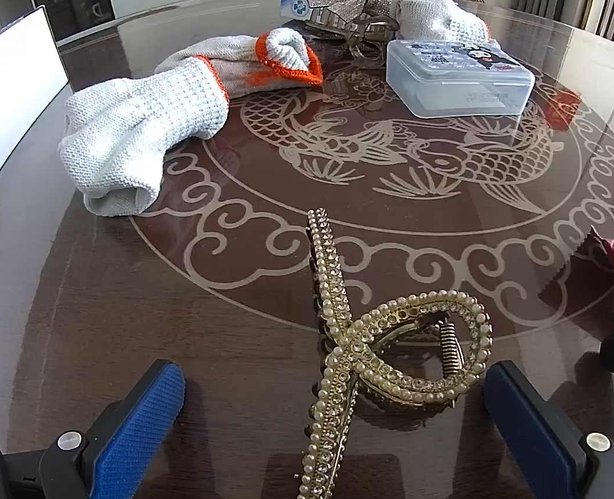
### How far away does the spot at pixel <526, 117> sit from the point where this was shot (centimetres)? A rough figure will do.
The spot at pixel <526, 117> sits about 21 centimetres away.

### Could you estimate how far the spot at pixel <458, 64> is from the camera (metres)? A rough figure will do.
0.18 metres from the camera.

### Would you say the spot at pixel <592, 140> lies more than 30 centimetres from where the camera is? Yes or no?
No

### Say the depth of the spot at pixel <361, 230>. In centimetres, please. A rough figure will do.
15 centimetres.

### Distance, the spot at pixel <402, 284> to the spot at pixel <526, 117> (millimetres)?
That's roughly 174 millimetres.

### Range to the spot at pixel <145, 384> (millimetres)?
92 millimetres from the camera.

